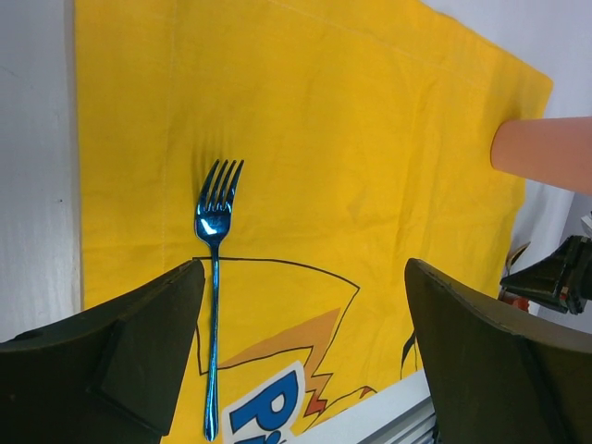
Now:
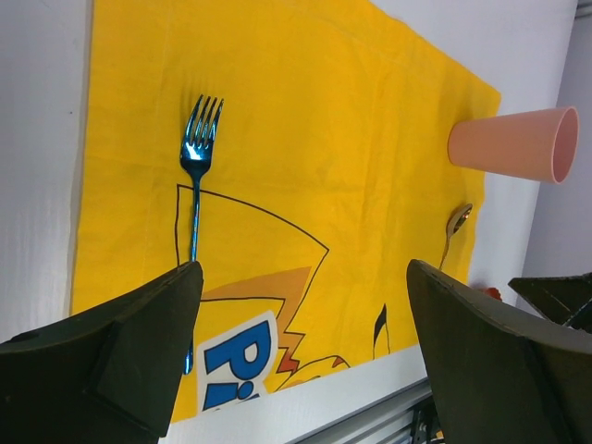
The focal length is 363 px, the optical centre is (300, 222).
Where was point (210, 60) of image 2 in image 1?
[225, 107]
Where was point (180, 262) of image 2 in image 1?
[201, 338]
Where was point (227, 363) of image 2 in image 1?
[253, 419]
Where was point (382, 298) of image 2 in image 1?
hidden
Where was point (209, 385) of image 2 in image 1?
[236, 443]
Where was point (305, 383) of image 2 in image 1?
[332, 418]
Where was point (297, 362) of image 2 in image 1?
[324, 401]
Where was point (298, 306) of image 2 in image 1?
[326, 349]
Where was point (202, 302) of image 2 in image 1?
[225, 369]
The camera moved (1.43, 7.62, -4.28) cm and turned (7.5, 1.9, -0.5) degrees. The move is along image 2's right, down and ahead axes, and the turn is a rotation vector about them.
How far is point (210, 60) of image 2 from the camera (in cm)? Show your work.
Match in image 1: (225, 107)
Lens distortion: small
With the camera's turn undone = (225, 107) rotated by (-7.5, -1.9, 0.5) degrees = (216, 156)
Disparity in y = 156 - 60 = 96 px
Pixels from centre = 156 - 222 = -66 px
Depth = (focal length × move down - pixels from centre × move ahead) / disparity = (363 × 7.62 - (-66) × (-4.28)) / 96 = (2766.06 - 282.48) / 96 = 2483.58 / 96 = 25.9 cm
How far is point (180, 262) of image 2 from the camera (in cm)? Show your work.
Match in image 1: (201, 338)
Lens distortion: small
With the camera's turn undone = (201, 338) rotated by (-7.5, -1.9, 0.5) degrees = (181, 393)
Disparity in y = 393 - 262 = 131 px
Pixels from centre = 393 - 222 = 171 px
Depth = (focal length × move down - pixels from centre × move ahead) / disparity = (363 × 7.62 - 171 × (-4.28)) / 131 = (2766.06 - (-731.88)) / 131 = 3497.94 / 131 = 26.7 cm
